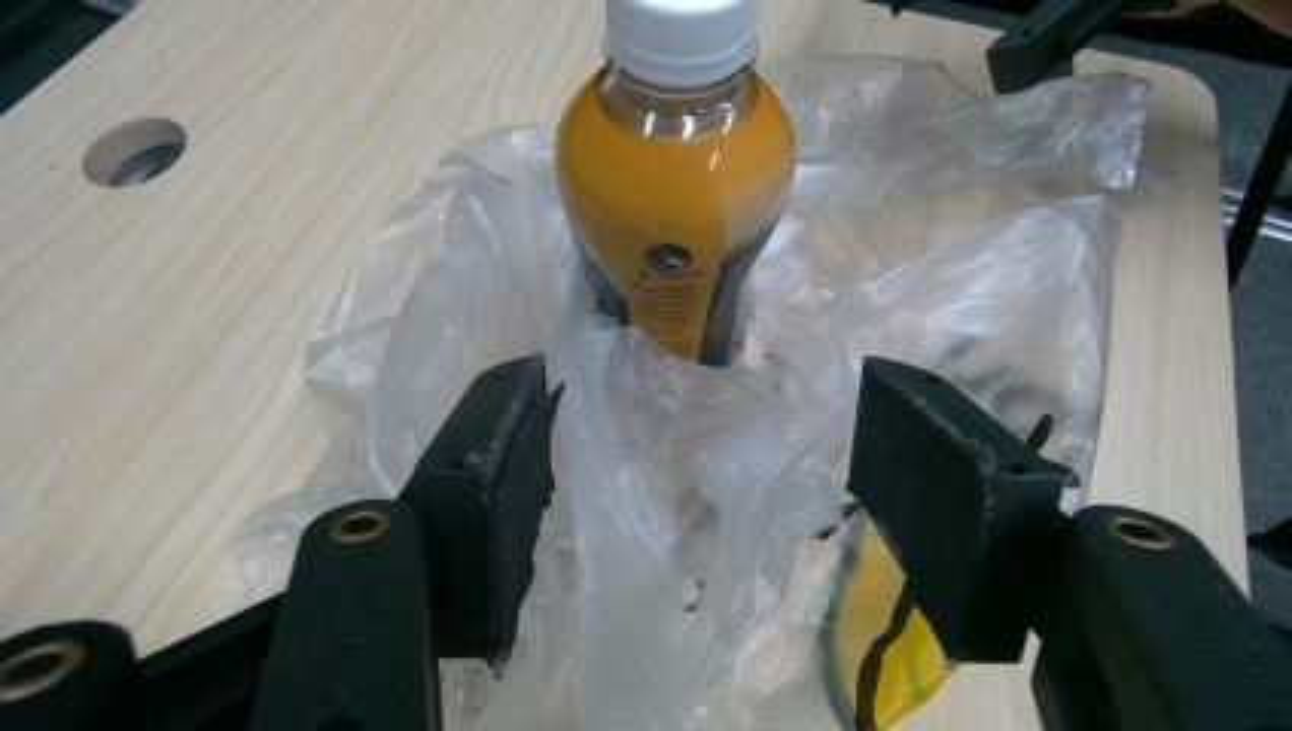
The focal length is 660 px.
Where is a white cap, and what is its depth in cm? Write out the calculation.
Position in the image: (681, 41)
Opposite edges: (607, 44), (754, 44)
Size in pixels = 754 - 607 = 147 px
Physical size ≈ 2.9 cm
Depth = focal length * physical size / size in pixels = 660 * 2.9 / 147 = 13.0 cm
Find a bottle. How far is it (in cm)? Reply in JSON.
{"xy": [674, 135], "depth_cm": 14.1}
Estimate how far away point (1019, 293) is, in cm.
23.8
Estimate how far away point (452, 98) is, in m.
0.353
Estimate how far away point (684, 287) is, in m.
0.170
